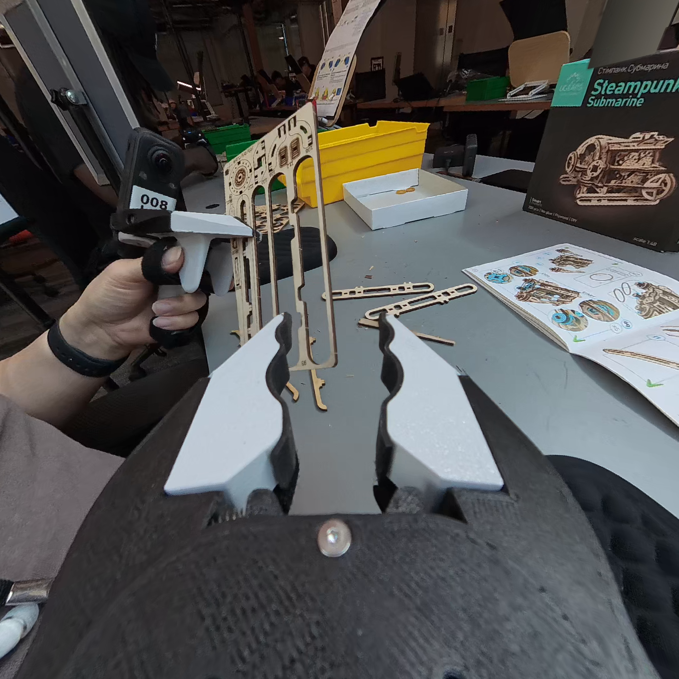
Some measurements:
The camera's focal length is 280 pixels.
Question: How far off is the spot at <53, 382> from whoever took this picture in m?
Answer: 0.277 m.

Question: quick q: the spot at <648, 102> under 0.71 m from the cam?
Answer: Yes.

Question: Depth reading at the spot at <12, 567> in m?
Answer: 0.148 m.

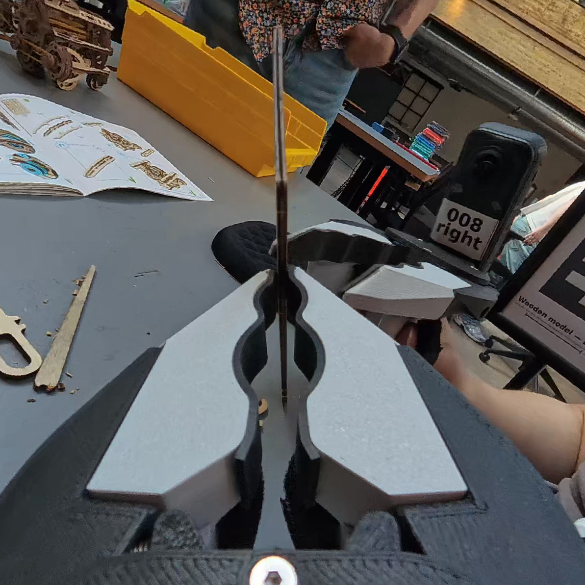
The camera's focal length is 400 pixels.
Question: How far off is the spot at <134, 380> from whoever took this picture in m?
Answer: 0.085 m.

Question: quick q: the spot at <546, 327> under 1 m from the cam?
Answer: Yes.

Question: Depth reading at the spot at <305, 190> in m?
Answer: 0.692 m.

